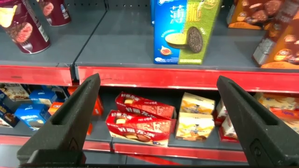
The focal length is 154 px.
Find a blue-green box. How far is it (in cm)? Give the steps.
Pixel: (184, 30)
Opposite edges: (153, 32), (212, 32)
Size in pixels = 212 − 153 = 59 px
True size ≈ 9.8 cm
Depth = focal length × true size / size in pixels = 154 × 9.8 / 59 = 25.6 cm
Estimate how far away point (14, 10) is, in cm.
28.9
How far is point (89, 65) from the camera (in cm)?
31.9
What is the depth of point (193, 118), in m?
0.533
